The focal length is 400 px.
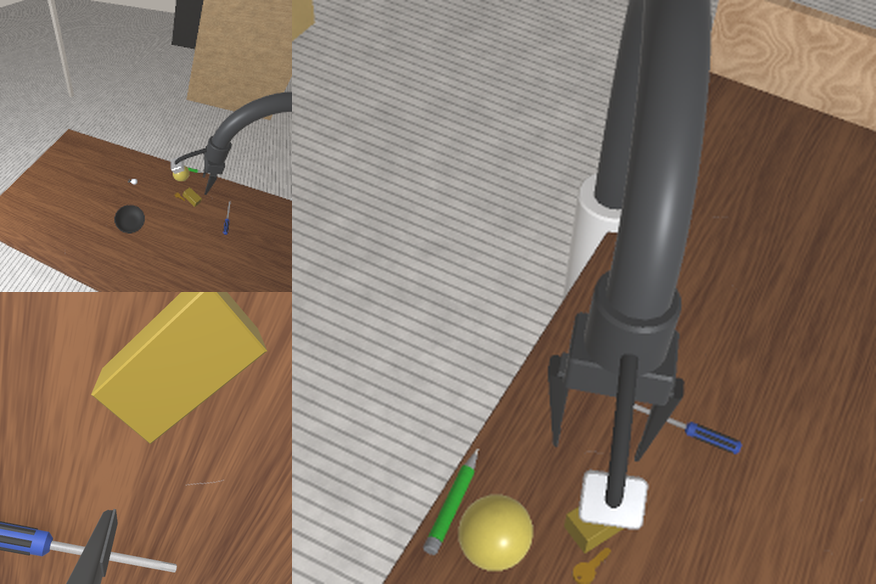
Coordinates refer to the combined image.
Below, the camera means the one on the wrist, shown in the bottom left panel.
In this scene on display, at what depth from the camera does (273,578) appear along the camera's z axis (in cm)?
25.9

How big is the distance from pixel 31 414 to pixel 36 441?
0.02 metres

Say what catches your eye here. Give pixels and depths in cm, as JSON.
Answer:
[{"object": "box", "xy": [178, 362], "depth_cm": 15.1}, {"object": "screwdriver", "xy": [25, 540], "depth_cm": 23.6}]

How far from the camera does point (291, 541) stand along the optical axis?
0.24m

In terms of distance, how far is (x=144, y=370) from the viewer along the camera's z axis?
0.15m

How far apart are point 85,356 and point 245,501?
4.60 inches

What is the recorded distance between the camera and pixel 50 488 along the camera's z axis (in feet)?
0.75

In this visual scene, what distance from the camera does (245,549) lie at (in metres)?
0.24

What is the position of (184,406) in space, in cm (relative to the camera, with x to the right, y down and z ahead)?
(1.6, -1.3, 16.1)

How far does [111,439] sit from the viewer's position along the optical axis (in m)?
0.21

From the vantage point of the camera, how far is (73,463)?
21.8cm

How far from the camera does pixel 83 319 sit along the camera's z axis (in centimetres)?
17.3

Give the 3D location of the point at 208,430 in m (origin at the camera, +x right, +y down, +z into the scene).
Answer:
(0.031, -0.004, 0.198)
